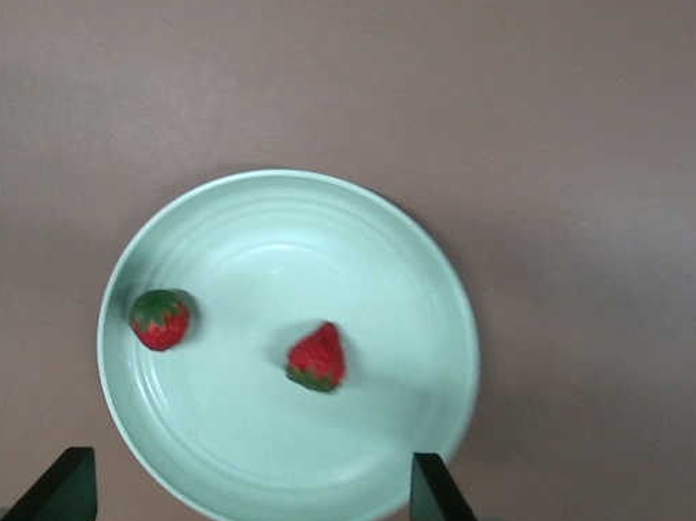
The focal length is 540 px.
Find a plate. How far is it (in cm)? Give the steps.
Position in the image: (256, 496)
Endpoints: (158, 481), (416, 223)
Apparent size = √((416 − 158)² + (481 − 223)²) = 365 px
Physical size ≈ 19.9 cm
Distance = focal length × physical size / apparent size = 540 × 19.9 / 365 = 29.4 cm
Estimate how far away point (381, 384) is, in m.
0.294
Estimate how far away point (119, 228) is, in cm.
30.4
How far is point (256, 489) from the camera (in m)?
0.309
